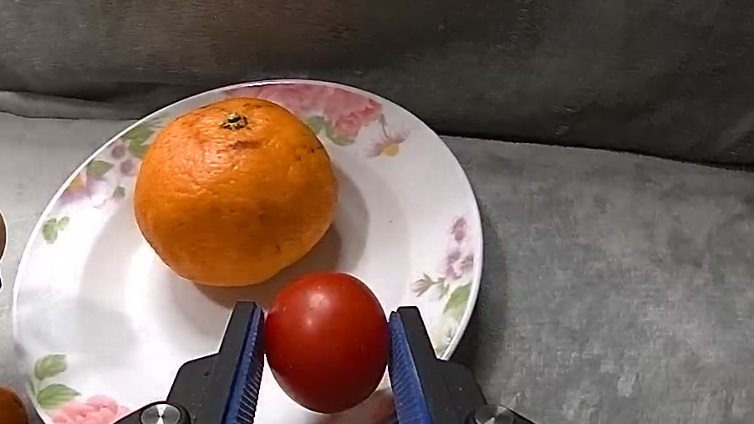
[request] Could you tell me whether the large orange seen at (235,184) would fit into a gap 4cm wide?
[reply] No
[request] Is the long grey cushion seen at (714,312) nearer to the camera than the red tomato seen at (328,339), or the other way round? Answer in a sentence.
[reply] Of the red tomato seen at (328,339) and the long grey cushion seen at (714,312), the shallower in depth is the red tomato.
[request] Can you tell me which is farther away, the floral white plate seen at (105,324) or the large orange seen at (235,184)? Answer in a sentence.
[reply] For the floral white plate seen at (105,324) versus the large orange seen at (235,184), the deeper object is the floral white plate.
